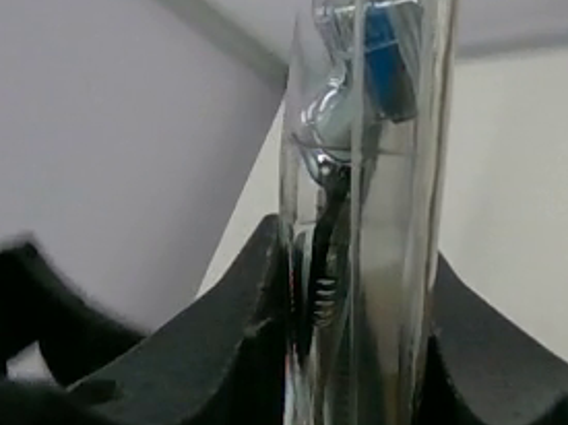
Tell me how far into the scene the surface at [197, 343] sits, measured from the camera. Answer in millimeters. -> Roughly 92 millimeters from the viewpoint.
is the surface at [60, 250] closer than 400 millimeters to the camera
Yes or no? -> No.
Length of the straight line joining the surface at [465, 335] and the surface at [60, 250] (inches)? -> Best guess: 33.0 inches.
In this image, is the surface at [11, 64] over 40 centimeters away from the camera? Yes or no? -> Yes.
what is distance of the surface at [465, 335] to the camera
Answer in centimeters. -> I'd estimate 9.2 centimeters.
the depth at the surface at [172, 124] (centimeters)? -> Its depth is about 95.9 centimeters.
